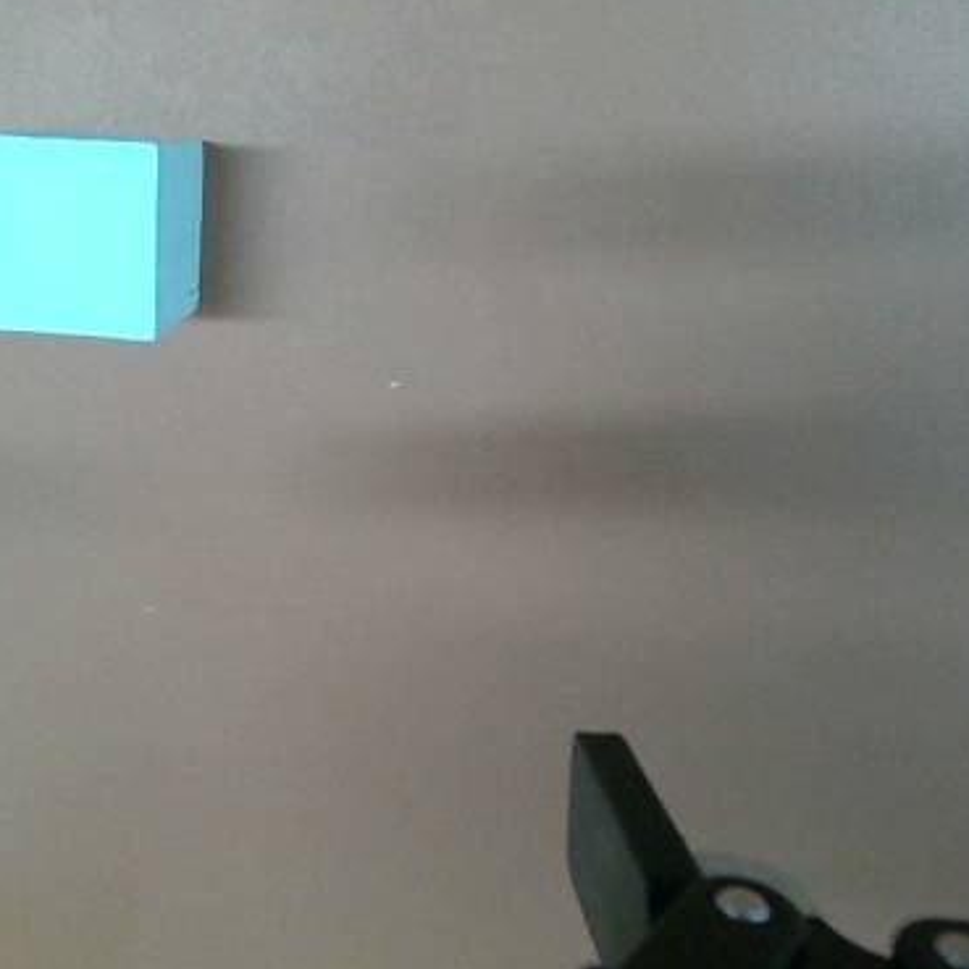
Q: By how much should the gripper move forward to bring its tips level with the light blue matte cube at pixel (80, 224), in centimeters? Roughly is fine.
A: 15 centimeters.
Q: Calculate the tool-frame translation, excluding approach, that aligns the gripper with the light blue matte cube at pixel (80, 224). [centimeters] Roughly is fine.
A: Left: 7 centimeters; up: 10 centimeters.
